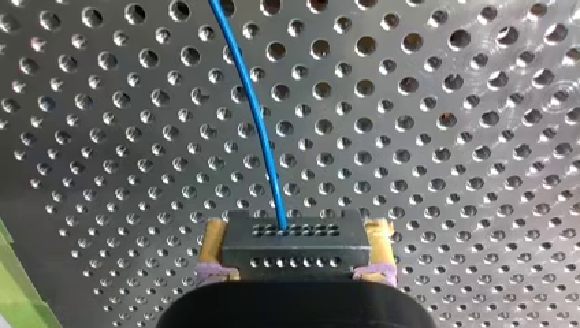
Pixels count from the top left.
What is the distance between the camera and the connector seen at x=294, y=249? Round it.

Looking through the camera, the connector seen at x=294, y=249 is about 0.11m away.

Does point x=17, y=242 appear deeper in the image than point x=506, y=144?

yes

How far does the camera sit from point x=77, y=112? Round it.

From the lens, point x=77, y=112 is about 0.21m away.

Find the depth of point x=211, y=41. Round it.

The range from the camera to point x=211, y=41 is 0.19m.

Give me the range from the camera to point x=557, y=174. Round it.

The distance from the camera to point x=557, y=174 comes out to 0.22m.

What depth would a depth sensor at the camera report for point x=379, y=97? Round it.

From where the picture was taken, point x=379, y=97 is about 0.20m away.

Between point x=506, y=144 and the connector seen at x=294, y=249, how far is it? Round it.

From the connector seen at x=294, y=249 to point x=506, y=144 it is 0.15m.

